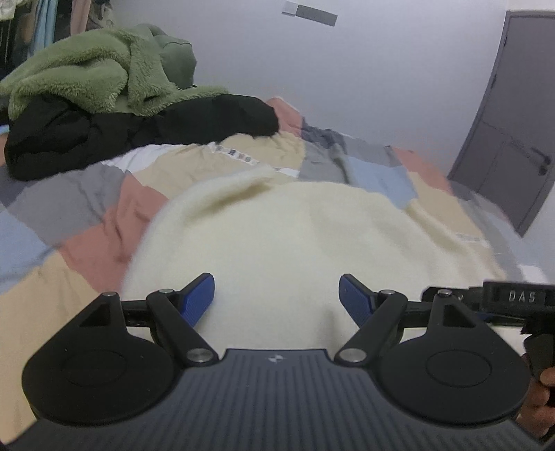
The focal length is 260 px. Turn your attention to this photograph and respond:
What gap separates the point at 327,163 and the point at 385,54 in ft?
4.598

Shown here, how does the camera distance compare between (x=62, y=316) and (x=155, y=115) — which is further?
(x=155, y=115)

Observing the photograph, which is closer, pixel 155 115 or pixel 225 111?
pixel 155 115

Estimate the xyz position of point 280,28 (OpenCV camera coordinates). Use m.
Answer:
(0.018, -1.247, 1.373)

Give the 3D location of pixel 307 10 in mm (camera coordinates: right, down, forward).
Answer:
(194, -1352, 1286)

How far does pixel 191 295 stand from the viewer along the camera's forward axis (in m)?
0.111

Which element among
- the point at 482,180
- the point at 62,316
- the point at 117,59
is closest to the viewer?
the point at 62,316

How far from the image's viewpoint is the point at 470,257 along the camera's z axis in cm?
35.9

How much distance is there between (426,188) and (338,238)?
19.61 inches

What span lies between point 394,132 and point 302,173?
1535 mm

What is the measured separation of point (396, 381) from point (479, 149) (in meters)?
2.145

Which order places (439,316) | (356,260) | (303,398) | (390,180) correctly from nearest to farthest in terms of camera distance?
(303,398)
(439,316)
(356,260)
(390,180)

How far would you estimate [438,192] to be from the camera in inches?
26.56

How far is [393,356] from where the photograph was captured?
57mm

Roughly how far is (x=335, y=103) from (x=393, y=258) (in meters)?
1.601

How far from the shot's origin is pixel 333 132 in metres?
0.787

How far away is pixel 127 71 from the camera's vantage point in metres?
0.444

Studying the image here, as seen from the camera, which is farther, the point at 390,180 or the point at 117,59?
the point at 390,180

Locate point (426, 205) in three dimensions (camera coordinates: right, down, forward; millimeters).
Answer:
(365, -35, 568)

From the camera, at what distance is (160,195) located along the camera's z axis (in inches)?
13.31

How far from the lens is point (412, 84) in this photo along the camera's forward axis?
4.891ft

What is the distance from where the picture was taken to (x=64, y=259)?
0.217 m

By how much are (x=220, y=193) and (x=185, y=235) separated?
0.071m
